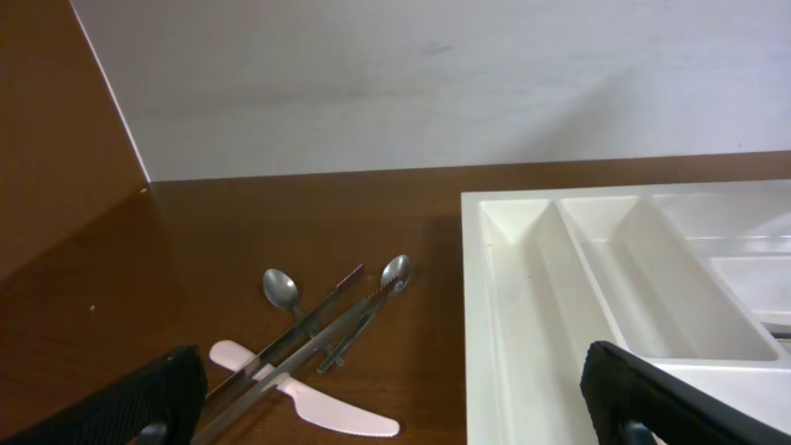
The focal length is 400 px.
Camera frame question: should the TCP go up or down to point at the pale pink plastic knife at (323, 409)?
That's a move down.

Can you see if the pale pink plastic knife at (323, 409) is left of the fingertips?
yes

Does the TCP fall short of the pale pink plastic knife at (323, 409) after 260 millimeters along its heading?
no

